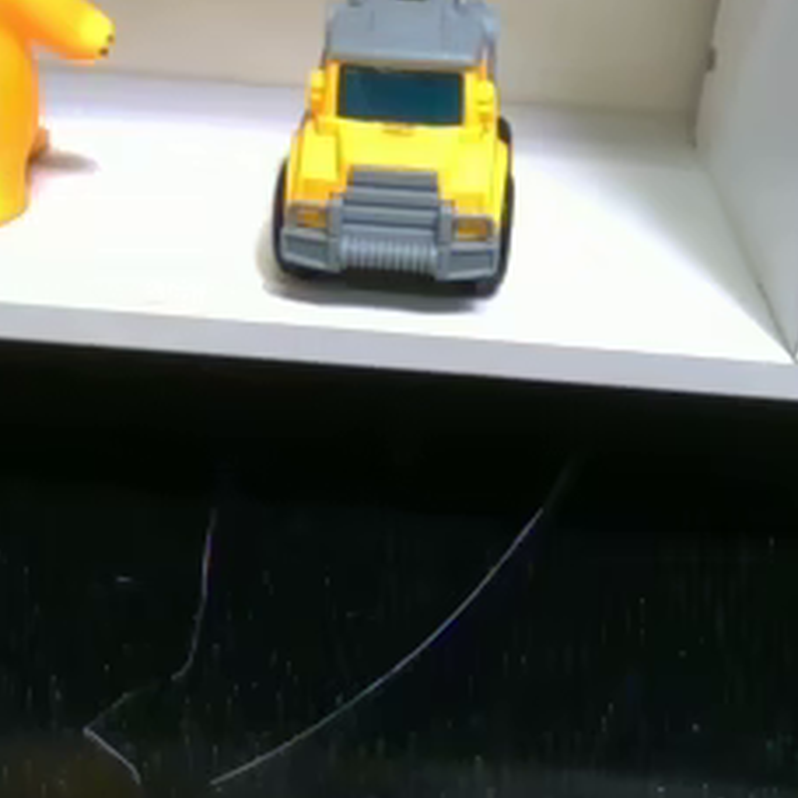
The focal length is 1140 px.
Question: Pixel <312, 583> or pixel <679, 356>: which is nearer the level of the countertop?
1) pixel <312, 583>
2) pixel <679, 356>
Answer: 1) pixel <312, 583>

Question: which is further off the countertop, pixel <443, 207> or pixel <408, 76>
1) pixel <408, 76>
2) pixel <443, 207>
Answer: 1) pixel <408, 76>

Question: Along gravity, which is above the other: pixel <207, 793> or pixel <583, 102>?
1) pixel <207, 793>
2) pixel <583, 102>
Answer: 2) pixel <583, 102>

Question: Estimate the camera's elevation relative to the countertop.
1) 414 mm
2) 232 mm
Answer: 2) 232 mm

